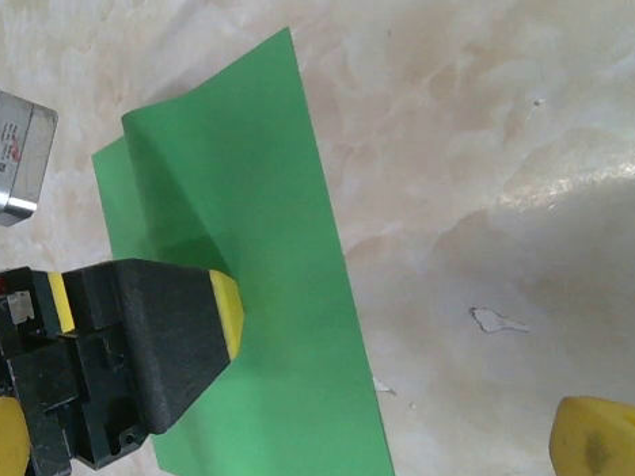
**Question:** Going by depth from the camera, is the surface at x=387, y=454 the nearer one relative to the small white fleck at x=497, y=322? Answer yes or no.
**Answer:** no

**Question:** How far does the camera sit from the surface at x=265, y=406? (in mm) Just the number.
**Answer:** 235

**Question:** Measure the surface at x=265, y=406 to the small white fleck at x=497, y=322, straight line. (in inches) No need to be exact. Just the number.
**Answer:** 5

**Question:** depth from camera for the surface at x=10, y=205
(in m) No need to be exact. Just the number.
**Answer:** 0.18

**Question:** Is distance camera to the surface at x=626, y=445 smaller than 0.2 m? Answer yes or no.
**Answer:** yes

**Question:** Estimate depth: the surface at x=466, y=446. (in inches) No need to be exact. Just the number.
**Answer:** 7

